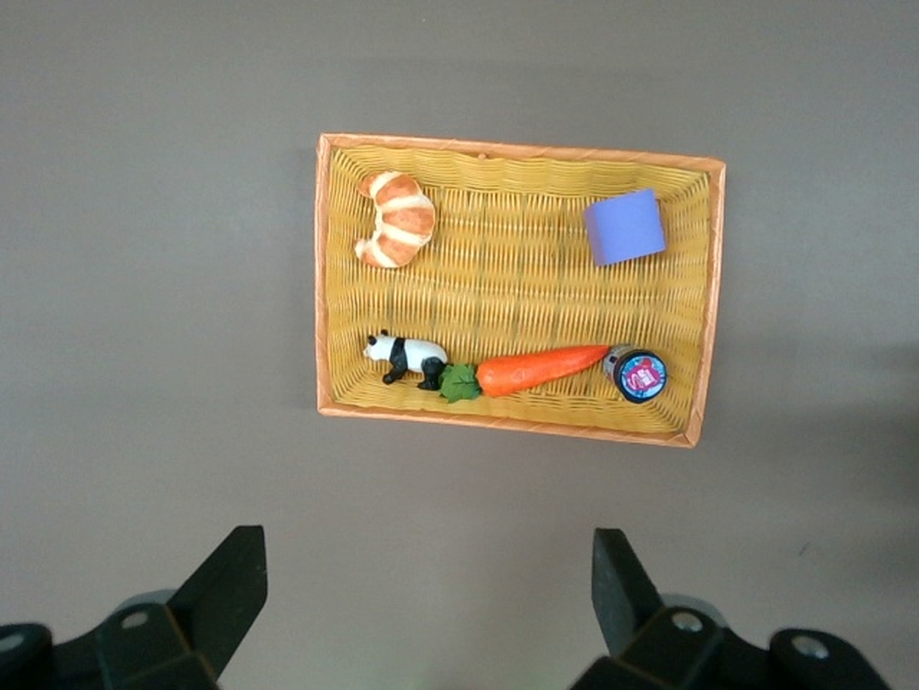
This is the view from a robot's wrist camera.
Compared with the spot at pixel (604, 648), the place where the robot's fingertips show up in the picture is higher.
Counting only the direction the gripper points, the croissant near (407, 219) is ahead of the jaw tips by 42 centimeters.
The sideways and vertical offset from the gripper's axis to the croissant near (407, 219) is 5 centimeters to the left and 16 centimeters up.
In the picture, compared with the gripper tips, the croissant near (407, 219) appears higher.
